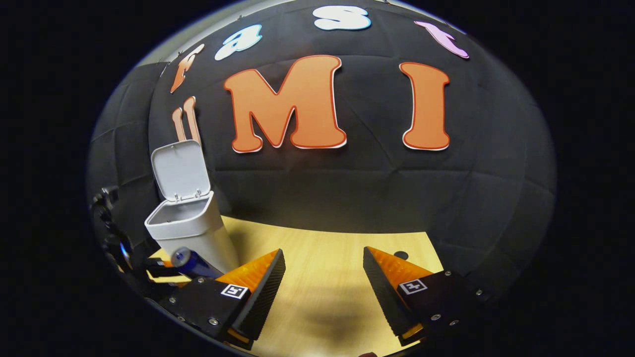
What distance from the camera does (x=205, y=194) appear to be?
401mm

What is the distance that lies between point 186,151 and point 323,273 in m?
0.579

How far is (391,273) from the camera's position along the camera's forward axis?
87mm

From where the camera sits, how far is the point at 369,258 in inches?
4.96

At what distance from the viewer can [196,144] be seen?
347 millimetres

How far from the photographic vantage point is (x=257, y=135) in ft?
1.436

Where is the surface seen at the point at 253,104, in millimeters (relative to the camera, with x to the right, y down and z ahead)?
(-188, -258, 385)

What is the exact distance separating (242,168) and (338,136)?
0.352m

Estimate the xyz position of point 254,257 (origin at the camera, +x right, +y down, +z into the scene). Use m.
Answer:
(-0.227, 0.302, 0.474)

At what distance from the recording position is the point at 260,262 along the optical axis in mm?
113

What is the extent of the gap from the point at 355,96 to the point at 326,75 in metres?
0.099

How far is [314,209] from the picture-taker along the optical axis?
0.549 m

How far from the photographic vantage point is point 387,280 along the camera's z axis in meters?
0.080

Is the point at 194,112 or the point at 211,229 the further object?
the point at 194,112

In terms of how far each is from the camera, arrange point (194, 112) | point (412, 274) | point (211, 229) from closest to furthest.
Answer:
point (412, 274) → point (211, 229) → point (194, 112)

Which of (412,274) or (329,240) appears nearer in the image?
(412,274)

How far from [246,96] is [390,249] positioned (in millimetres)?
732

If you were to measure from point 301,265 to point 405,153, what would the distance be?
1.617 feet

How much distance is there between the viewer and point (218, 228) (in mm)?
370

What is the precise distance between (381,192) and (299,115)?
0.349 metres

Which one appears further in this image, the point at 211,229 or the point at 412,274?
the point at 211,229

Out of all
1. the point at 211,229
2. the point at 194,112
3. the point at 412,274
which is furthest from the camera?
the point at 194,112

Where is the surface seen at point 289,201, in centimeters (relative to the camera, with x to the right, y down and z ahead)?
(-9.9, 7.4, 54.9)
